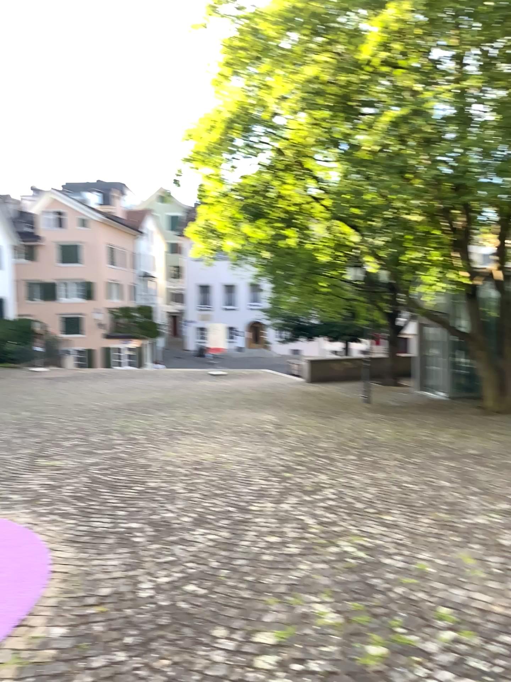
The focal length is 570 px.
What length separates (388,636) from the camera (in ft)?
8.02

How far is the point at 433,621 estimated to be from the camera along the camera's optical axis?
256cm

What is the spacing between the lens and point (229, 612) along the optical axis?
2699mm

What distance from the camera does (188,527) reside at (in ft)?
13.1

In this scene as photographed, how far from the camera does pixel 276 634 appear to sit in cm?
249

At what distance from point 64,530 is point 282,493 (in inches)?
69.7

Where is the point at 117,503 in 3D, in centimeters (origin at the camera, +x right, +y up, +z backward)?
(-115, -142, -473)

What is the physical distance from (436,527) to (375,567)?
2.76 feet

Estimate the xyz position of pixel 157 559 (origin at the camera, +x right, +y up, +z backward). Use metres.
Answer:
(-0.59, -1.37, -3.42)

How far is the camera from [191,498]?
4.76m

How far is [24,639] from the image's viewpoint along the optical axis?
2543mm

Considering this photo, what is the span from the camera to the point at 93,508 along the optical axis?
15.1 feet

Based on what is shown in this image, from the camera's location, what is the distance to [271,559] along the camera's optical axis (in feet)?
10.9

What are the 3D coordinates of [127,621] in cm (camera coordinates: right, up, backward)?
(-60, -136, -267)
